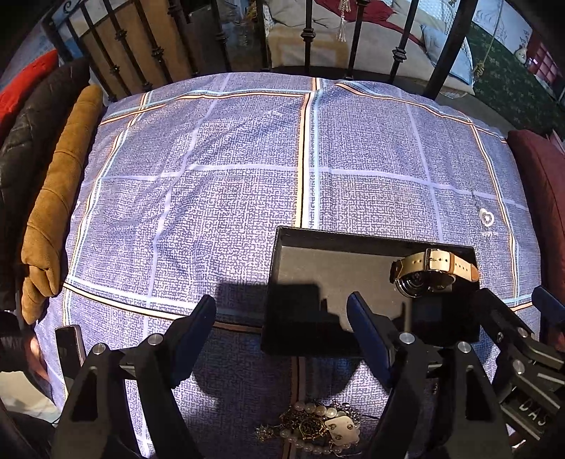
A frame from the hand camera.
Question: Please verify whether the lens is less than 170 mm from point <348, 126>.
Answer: no

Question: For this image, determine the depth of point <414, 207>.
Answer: 213 mm

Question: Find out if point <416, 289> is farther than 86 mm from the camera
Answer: yes

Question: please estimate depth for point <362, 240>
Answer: 171 mm

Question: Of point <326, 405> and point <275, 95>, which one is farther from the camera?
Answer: point <275, 95>

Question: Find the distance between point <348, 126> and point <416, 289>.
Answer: 216 mm

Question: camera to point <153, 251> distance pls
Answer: 202 mm

